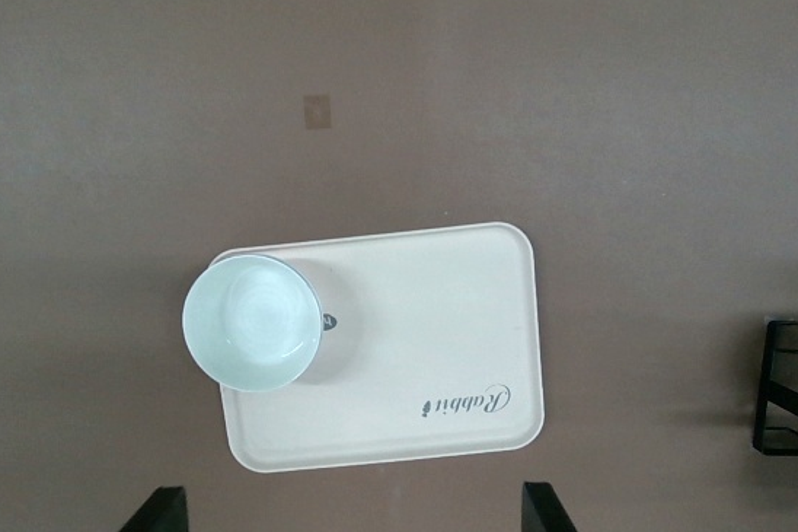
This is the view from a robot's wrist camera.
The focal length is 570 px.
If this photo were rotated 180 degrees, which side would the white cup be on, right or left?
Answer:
right
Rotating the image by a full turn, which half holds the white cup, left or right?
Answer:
left
